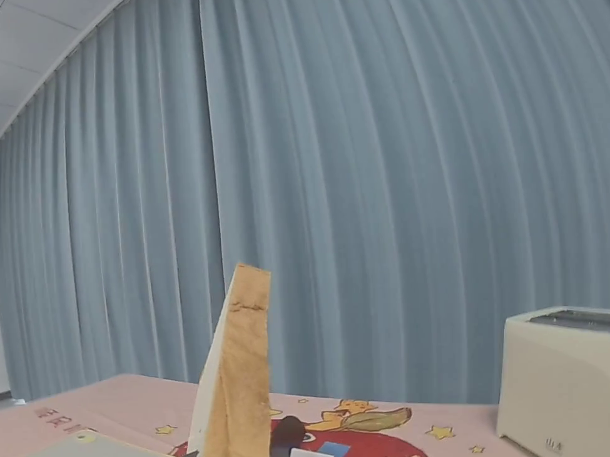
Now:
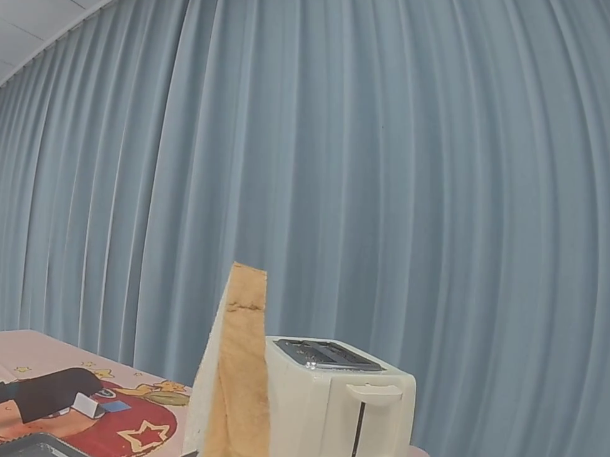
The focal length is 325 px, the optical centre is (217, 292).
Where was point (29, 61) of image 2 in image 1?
[30, 100]
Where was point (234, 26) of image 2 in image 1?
[260, 9]
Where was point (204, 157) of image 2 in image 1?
[268, 149]
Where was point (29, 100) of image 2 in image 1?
[41, 138]
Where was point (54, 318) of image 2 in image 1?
[123, 354]
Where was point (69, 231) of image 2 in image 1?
[123, 260]
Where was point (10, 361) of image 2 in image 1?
[140, 423]
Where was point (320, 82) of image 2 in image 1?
[375, 48]
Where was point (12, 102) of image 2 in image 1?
[22, 144]
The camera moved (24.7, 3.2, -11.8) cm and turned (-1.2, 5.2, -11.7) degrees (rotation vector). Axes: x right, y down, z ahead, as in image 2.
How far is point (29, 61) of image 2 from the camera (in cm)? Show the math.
In image 1: (30, 100)
Lens distortion: too large to triangulate
Depth ≈ 235.8 cm
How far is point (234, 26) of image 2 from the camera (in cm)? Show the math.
In image 1: (260, 9)
Lens distortion: too large to triangulate
Depth ≈ 121.3 cm
